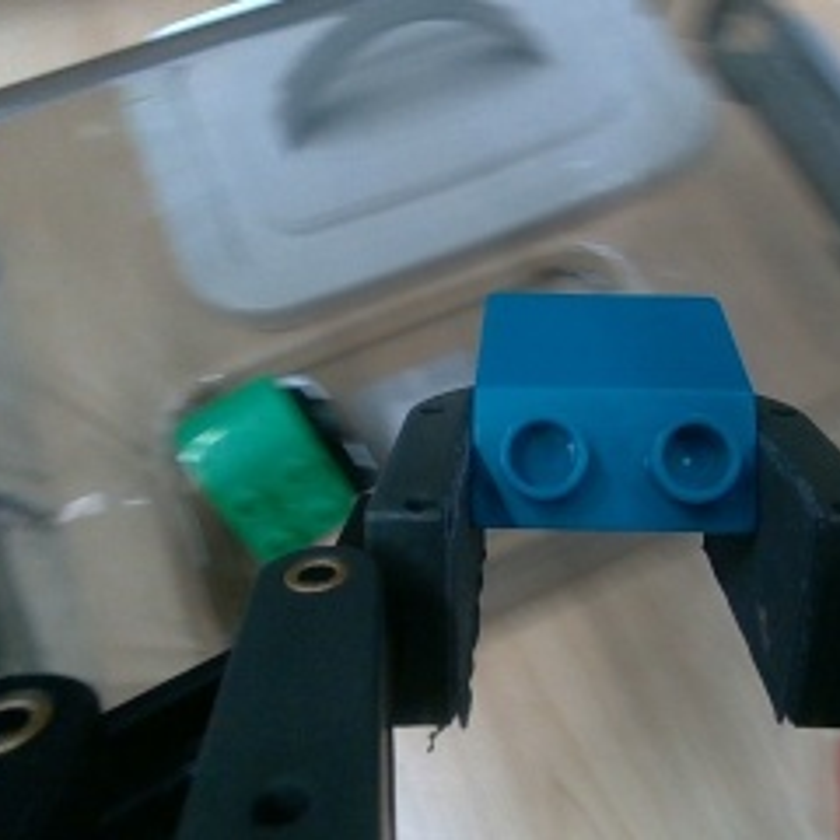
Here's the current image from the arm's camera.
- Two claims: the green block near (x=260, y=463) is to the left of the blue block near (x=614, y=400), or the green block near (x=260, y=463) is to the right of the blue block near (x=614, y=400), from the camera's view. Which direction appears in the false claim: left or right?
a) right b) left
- a
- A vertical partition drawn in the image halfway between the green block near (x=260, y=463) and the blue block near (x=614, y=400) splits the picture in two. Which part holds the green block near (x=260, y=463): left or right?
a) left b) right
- a
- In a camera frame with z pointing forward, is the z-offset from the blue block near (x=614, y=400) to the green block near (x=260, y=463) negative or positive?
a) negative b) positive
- b
